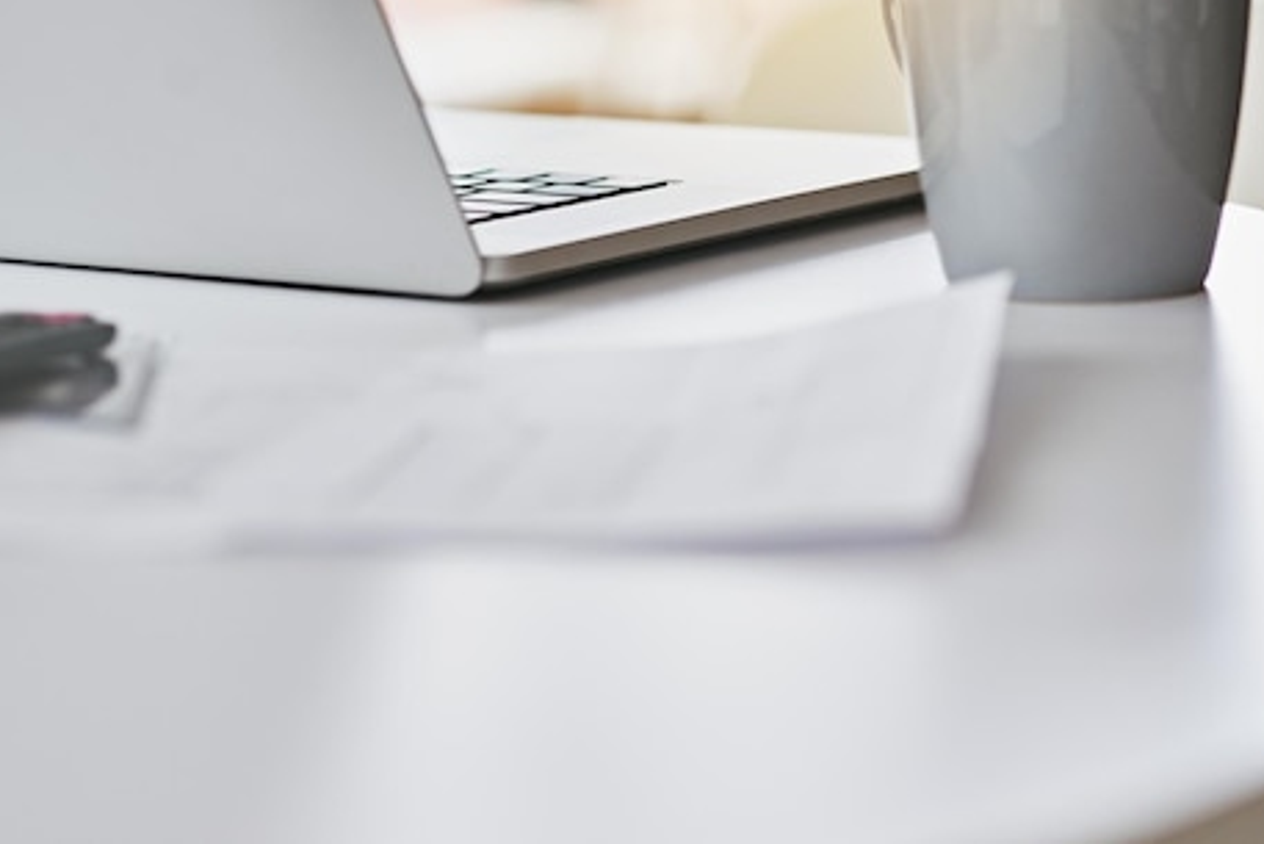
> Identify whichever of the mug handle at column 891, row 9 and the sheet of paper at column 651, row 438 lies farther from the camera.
Of the mug handle at column 891, row 9 and the sheet of paper at column 651, row 438, the camera is farther from the mug handle.
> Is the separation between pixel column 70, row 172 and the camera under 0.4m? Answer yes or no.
no
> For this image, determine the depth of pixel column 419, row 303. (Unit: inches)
In this image, the depth of pixel column 419, row 303 is roughly 32.4in.
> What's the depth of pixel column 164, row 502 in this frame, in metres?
Relative to the camera, pixel column 164, row 502 sits at a depth of 0.644m.
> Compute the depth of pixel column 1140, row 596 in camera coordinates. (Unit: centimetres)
The z-distance from the camera to pixel column 1140, row 596 is 60.0cm.
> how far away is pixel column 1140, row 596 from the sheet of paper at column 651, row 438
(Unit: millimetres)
The sheet of paper at column 651, row 438 and pixel column 1140, row 596 sit about 110mm from each other.
